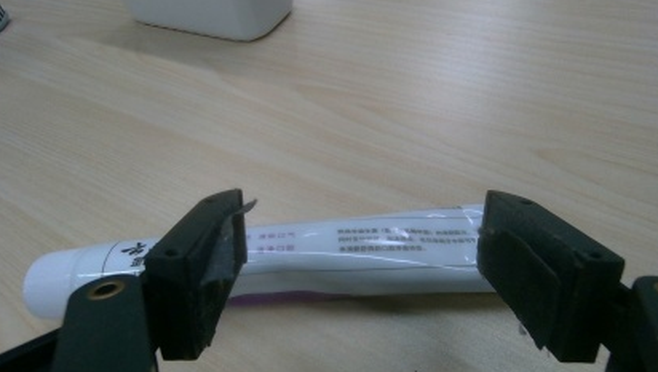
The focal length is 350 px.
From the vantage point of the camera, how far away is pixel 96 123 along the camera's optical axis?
23.0 cm

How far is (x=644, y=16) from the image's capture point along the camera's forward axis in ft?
0.791

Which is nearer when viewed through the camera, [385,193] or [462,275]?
[462,275]

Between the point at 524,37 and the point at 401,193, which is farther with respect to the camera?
the point at 524,37

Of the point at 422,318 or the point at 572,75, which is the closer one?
the point at 422,318

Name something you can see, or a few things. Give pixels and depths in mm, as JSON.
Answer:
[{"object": "white toothpaste tube", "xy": [376, 253], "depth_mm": 130}]

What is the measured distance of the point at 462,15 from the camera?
10.40 inches

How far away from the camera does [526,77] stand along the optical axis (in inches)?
8.50

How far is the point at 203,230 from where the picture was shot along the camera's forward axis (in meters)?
0.072

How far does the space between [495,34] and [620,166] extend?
0.417ft

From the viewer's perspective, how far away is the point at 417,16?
10.60 inches

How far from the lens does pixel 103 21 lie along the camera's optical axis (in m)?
0.315

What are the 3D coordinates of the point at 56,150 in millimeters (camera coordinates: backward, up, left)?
(-217, 22, 171)

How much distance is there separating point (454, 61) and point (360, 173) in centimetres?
11.3

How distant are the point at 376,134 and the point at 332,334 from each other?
0.363 ft

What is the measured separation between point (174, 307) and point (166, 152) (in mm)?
163

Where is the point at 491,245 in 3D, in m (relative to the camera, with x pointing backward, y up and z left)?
(-0.091, -0.016, -0.043)

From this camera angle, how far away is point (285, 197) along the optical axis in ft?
0.588
